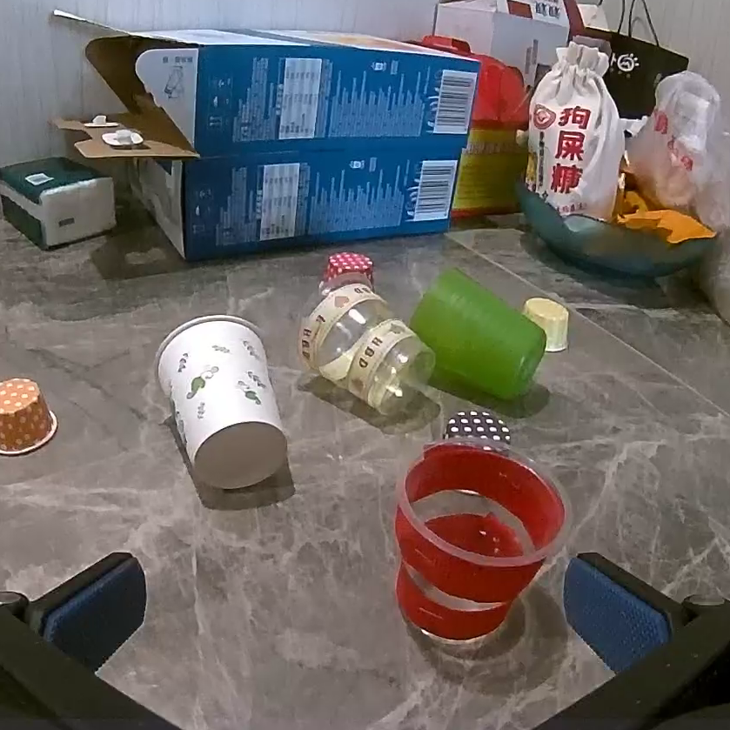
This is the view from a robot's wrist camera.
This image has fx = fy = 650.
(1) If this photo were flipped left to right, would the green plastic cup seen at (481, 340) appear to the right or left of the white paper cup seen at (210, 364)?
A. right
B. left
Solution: B. left
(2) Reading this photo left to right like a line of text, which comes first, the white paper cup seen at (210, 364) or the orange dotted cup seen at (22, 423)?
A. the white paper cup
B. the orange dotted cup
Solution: B. the orange dotted cup
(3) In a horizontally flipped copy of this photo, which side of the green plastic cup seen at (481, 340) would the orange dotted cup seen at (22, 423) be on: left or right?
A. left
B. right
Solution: B. right
